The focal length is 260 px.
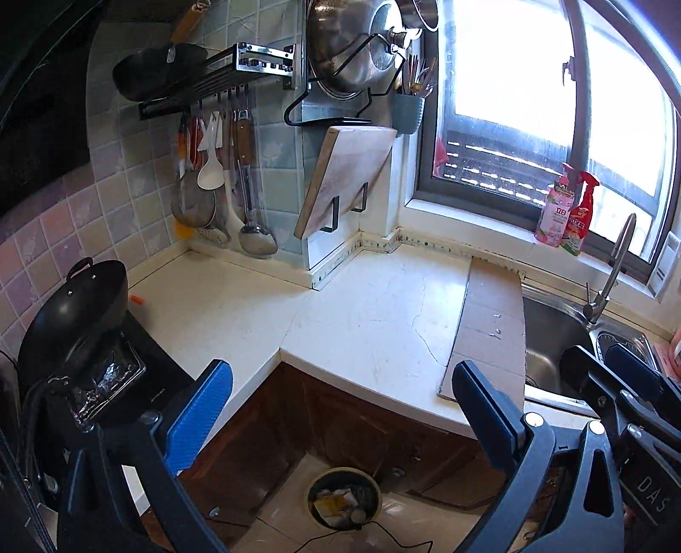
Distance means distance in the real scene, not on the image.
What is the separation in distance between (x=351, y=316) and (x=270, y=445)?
42.4cm

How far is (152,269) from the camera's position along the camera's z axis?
671 millimetres

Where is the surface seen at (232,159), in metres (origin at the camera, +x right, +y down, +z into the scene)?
(-0.225, -0.272, 0.476)

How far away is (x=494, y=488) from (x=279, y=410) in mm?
609

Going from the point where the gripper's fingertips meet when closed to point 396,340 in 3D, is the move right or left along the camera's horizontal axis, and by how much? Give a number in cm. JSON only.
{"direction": "right", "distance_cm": 10.8}

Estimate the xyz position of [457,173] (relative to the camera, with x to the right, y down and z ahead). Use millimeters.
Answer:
(406, -394, 774)

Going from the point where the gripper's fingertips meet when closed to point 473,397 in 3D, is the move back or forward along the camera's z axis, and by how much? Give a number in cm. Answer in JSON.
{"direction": "back", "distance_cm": 4.8}

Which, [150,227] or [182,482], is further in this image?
[150,227]

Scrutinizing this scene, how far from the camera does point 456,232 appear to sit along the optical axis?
2.376ft

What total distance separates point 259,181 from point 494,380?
0.609 meters

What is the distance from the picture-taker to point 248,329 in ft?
1.639

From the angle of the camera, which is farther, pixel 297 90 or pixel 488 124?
pixel 488 124

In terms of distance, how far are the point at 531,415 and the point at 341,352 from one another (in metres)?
0.405

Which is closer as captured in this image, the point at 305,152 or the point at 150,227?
the point at 305,152

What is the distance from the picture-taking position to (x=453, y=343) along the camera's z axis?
0.460 meters

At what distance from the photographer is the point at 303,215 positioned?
45.8 centimetres

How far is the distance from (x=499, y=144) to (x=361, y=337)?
2.477 feet

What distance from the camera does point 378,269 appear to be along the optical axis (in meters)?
0.679

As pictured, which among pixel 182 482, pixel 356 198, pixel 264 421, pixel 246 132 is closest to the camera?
pixel 182 482

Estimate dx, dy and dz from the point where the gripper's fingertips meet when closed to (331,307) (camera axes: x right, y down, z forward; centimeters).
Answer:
(-1.4, 0.6, 42.3)

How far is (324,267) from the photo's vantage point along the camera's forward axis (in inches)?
24.81

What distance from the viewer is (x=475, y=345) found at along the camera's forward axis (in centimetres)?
44.8

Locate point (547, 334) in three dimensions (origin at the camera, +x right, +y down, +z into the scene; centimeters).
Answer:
(63.2, 14.1, 59.8)

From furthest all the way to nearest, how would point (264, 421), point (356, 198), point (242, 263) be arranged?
point (242, 263), point (356, 198), point (264, 421)

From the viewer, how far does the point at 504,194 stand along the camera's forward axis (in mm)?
718

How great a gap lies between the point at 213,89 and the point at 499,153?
83.3cm

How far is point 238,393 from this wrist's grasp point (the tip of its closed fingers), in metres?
0.332
